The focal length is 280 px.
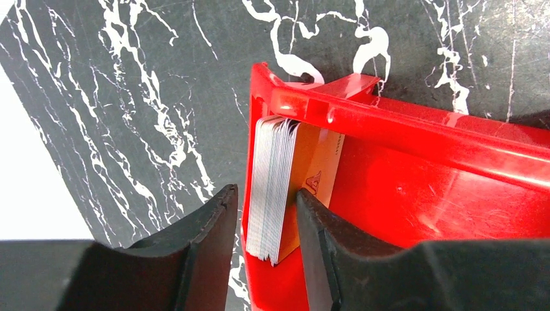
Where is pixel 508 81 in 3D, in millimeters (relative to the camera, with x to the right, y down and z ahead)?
(108, -35, 126)

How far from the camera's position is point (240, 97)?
7.86 inches

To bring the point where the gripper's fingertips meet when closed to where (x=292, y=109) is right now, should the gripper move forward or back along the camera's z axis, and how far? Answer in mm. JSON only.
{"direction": "back", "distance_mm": 42}

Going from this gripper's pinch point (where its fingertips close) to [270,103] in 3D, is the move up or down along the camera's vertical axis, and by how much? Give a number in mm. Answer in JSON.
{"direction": "up", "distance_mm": 40}

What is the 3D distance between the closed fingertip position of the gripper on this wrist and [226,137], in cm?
8.3

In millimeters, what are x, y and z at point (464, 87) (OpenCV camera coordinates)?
(94, -34, 134)

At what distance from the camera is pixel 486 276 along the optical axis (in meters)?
0.031

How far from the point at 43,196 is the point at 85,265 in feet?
1.637

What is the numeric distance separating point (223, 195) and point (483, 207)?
134mm

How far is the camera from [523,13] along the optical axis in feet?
0.380

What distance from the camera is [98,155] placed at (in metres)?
0.324

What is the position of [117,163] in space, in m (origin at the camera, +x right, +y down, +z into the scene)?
(-0.170, 0.006, 0.310)

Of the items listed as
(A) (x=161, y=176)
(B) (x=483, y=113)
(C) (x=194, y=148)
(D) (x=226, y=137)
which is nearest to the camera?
(B) (x=483, y=113)

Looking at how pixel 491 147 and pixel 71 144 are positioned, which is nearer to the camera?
pixel 491 147

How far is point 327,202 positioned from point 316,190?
0.024m

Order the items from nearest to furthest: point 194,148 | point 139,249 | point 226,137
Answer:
point 139,249, point 226,137, point 194,148

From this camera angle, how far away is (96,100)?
0.944 feet

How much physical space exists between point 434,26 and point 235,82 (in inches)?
4.82

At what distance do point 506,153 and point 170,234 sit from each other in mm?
99

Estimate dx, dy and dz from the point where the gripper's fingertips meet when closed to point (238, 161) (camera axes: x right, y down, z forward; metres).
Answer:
(-0.022, -0.015, 0.072)

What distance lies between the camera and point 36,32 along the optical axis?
11.67 inches

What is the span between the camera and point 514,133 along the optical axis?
0.394ft

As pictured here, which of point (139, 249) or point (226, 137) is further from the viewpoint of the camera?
point (226, 137)

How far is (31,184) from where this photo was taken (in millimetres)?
407

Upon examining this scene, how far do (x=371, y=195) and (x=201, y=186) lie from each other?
0.489ft

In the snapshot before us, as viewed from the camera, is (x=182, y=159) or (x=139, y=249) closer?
(x=139, y=249)

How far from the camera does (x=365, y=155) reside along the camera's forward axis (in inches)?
6.53
